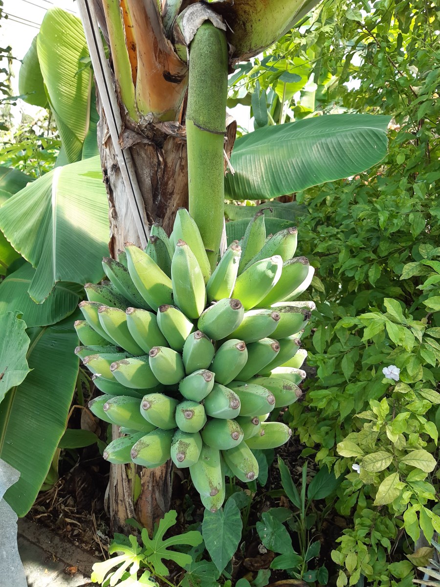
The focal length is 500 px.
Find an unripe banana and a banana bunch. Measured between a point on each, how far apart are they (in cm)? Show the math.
Unripe banana: pixel (187, 281), depth ≈ 78.6 cm
Banana bunch: pixel (196, 351), depth ≈ 77.5 cm
Difference in the image plane ≈ 11.0 cm
Depth difference = 78.6 − 77.5 = 1.1 cm
Distance = √(difference in the image plane² + depth difference²) = √(11.0² + 1.1²) = 11.1 cm
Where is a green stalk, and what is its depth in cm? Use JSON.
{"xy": [208, 133], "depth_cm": 77.6}
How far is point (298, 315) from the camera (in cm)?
84.7
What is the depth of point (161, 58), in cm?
91.4
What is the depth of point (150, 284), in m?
0.83
